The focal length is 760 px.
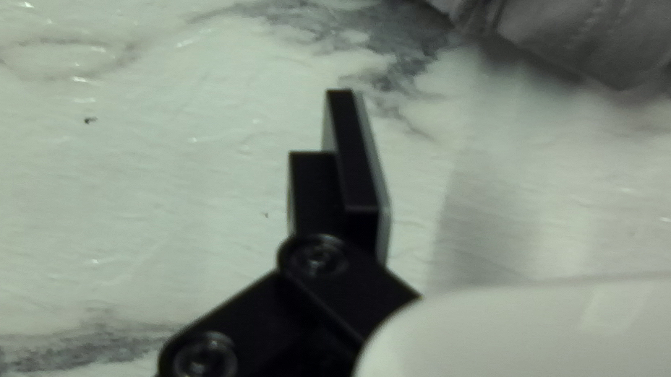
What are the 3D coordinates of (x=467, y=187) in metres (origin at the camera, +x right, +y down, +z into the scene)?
(0.040, -0.001, 0.243)

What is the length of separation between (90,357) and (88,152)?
7.6cm

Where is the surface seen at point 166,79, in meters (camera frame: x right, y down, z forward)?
(-0.053, -0.035, 0.235)

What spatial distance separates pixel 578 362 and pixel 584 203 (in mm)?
176

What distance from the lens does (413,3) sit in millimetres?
225

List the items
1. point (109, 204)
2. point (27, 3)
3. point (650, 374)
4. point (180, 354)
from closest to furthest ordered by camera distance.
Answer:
1. point (650, 374)
2. point (180, 354)
3. point (27, 3)
4. point (109, 204)

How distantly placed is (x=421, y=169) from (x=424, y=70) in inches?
1.23

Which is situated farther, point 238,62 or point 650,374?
point 238,62

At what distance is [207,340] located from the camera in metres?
0.099

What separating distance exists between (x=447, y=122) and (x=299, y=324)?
14.3 cm

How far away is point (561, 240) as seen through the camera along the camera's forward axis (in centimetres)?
24.8

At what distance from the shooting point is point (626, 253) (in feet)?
0.814

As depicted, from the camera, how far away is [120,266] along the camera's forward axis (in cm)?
25.7

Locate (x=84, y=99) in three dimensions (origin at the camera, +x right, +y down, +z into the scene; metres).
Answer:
(-0.081, -0.029, 0.238)

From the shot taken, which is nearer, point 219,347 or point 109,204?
point 219,347

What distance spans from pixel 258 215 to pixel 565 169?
0.096 metres

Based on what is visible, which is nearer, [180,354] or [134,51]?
[180,354]

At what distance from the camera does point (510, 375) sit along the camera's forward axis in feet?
0.246

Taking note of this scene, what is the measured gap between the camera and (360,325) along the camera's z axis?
0.096m

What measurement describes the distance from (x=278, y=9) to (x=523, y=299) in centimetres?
16.3

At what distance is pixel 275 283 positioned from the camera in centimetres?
10.8

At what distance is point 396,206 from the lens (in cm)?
24.6

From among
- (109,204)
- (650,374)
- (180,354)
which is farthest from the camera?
(109,204)
